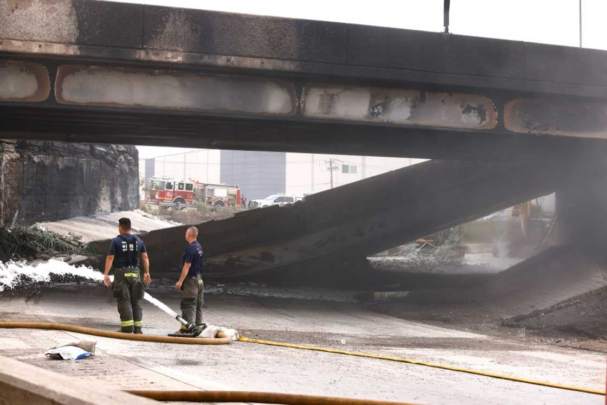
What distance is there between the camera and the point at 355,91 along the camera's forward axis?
1391 cm

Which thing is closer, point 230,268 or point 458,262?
point 230,268

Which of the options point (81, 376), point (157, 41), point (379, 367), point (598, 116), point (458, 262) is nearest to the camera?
point (81, 376)

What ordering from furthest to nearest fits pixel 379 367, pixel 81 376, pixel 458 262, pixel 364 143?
pixel 458 262 > pixel 364 143 > pixel 379 367 > pixel 81 376

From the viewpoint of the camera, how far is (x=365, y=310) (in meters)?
16.2

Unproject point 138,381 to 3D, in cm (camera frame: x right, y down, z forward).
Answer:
(-138, 150, 564)

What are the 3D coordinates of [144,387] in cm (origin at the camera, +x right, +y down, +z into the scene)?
(-126, 147, 538)

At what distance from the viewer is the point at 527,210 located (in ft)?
132

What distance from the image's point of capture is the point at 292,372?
699 cm

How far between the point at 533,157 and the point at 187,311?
40.1 feet

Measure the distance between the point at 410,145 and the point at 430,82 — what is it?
14.6 ft

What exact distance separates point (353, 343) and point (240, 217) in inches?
418

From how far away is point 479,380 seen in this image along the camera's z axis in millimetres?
7133

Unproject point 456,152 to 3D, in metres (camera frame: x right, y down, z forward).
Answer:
(4.23, -1.40, 18.77)

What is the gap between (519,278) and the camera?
60.6 feet

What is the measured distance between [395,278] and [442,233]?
1726 centimetres

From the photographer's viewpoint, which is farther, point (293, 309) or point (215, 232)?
point (215, 232)

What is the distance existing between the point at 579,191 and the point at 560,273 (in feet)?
12.4

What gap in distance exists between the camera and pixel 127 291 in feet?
31.9

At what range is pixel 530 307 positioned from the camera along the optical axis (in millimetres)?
16000

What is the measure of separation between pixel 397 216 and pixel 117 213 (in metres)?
18.9

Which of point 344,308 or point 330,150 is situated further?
point 330,150

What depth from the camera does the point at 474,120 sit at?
47.8 ft
